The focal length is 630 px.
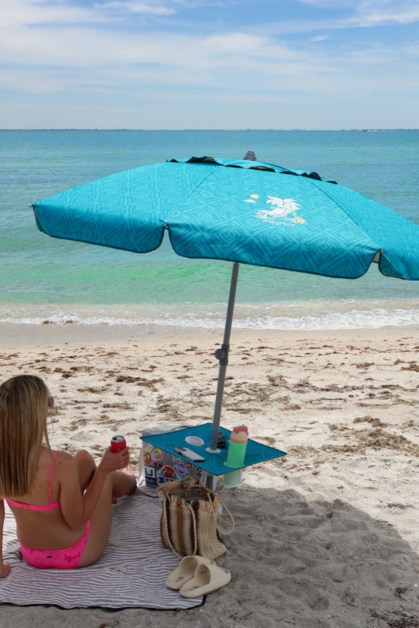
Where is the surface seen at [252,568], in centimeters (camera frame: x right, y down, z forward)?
(25, 147, 371)

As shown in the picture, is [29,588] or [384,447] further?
[384,447]

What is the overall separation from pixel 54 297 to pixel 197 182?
35.7 feet

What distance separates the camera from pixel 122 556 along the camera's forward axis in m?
3.79

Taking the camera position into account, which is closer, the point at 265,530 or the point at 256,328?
the point at 265,530

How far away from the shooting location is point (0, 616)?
322 centimetres

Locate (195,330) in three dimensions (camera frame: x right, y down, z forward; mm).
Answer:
(-251, 288, 11339)

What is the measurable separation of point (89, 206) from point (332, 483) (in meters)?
2.82

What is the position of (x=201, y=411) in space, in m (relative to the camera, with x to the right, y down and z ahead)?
(-0.08, 0.95, 6.21)

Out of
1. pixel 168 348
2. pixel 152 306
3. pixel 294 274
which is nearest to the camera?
pixel 168 348

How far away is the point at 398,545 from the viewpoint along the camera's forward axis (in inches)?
155

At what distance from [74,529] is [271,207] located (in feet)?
6.79

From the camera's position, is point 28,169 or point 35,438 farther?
point 28,169

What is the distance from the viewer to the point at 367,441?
545 cm

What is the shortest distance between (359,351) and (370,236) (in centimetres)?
673

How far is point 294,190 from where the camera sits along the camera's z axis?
329 cm

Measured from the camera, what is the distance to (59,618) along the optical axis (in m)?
3.23

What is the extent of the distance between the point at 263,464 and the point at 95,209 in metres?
2.79

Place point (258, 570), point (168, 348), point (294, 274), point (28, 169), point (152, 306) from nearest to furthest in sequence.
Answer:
point (258, 570)
point (168, 348)
point (152, 306)
point (294, 274)
point (28, 169)

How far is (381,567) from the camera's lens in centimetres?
372

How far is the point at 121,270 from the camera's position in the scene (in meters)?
16.2

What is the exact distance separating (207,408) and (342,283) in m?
8.95

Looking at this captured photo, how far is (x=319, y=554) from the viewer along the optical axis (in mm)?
3836
